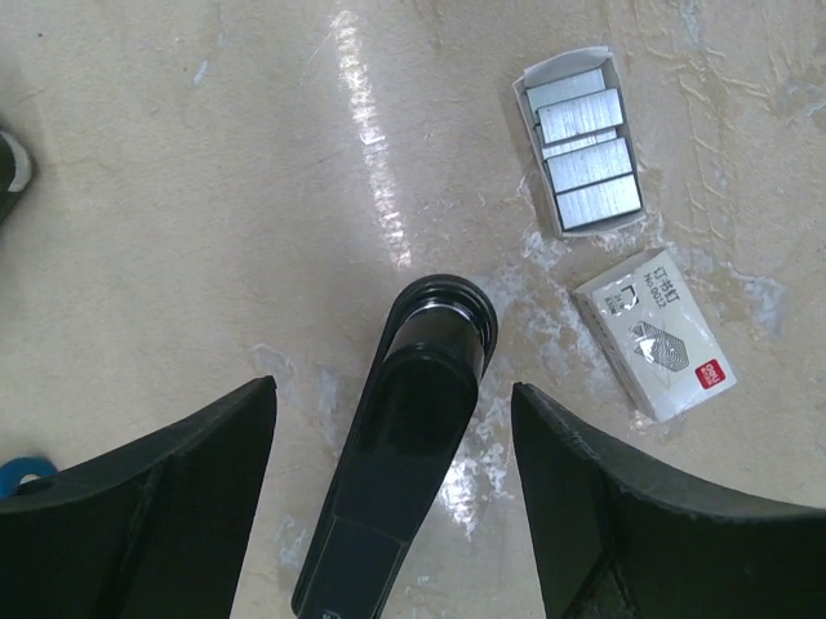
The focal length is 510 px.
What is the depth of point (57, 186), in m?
0.197
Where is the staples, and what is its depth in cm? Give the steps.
Location: (584, 155)
Edge pixels: (561, 55), (596, 232)
Size in the image = sqrt((596 - 561)^2 + (232 - 55)^2) = 180 px
Physical size ≈ 6.0 cm
Depth = focal length * physical size / size in the image = 510 * 6.0 / 180 = 17.0 cm
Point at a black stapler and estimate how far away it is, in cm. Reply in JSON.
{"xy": [411, 426], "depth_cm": 13.3}
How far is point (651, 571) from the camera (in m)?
0.064
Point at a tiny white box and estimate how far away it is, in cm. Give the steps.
Location: (654, 338)
Edge pixels: (612, 360), (700, 312)
Size in the image = sqrt((700 - 612)^2 + (360 - 312)^2) = 100 px
Physical size ≈ 3.4 cm
Depth = focal length * physical size / size in the image = 510 * 3.4 / 100 = 17.3 cm
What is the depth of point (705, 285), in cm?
18.5
